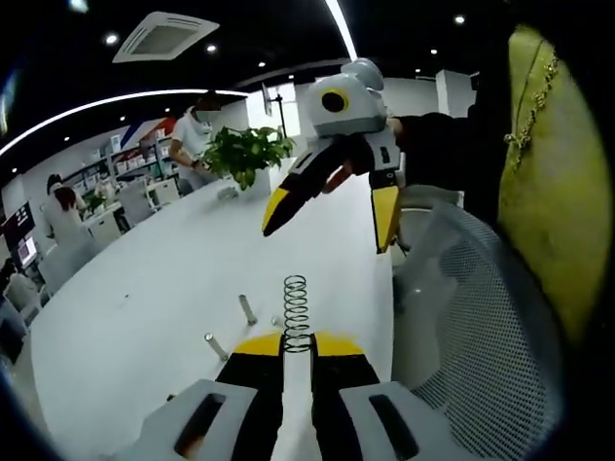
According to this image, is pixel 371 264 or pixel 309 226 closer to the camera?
pixel 371 264

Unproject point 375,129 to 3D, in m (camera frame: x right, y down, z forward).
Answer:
(0.068, -0.102, 0.182)

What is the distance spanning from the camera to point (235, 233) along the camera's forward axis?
1.928ft

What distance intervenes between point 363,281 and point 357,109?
284mm

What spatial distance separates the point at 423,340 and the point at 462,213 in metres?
0.180

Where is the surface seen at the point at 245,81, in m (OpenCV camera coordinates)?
(-1.511, -3.783, 4.003)

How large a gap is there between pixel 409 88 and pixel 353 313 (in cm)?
553.8

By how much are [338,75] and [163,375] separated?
1.457 feet

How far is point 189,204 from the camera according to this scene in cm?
99.1

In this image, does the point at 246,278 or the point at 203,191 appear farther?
the point at 203,191

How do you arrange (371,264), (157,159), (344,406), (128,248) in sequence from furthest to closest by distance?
(157,159), (128,248), (371,264), (344,406)

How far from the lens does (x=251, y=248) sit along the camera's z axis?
0.502 meters

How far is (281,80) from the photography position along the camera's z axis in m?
4.556

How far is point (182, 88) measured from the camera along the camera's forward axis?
3000 mm

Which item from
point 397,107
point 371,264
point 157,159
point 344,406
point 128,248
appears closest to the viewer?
point 344,406

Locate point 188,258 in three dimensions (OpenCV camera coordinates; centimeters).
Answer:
(-32.5, 7.3, 49.1)

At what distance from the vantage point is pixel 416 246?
0.314 m

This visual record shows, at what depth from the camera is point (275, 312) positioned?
1.023ft

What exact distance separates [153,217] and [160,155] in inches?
134.61

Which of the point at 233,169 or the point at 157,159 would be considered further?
the point at 157,159

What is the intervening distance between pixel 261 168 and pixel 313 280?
0.584 metres

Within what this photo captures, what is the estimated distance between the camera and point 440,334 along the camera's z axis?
19.5 centimetres

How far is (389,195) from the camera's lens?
153mm
